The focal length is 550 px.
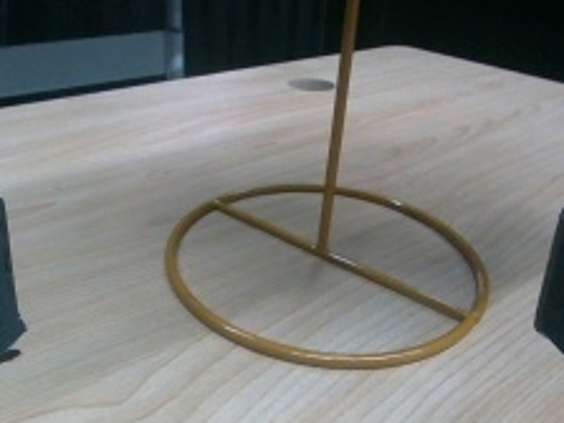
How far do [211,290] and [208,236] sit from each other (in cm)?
4.8

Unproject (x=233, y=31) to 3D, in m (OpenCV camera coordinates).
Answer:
(-0.223, -0.817, 2.479)

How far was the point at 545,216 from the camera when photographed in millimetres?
350

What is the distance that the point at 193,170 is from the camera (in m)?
0.374

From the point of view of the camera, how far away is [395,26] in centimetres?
163.7

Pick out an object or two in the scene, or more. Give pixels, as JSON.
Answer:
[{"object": "gold wire stand", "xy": [330, 269]}]

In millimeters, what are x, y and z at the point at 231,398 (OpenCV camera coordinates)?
(-19, 68, 200)

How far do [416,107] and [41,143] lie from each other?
0.338m

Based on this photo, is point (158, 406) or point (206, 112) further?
point (206, 112)

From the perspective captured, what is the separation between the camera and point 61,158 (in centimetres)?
37.7

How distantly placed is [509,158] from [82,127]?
33.3 centimetres

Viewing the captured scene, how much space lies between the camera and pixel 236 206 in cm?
33.1

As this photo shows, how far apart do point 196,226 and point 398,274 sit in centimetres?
11.2

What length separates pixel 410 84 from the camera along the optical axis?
0.600m

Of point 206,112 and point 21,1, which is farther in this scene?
point 21,1

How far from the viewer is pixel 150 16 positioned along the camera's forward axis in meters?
1.904

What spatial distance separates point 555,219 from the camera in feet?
1.144

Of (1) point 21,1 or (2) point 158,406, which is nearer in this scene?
(2) point 158,406
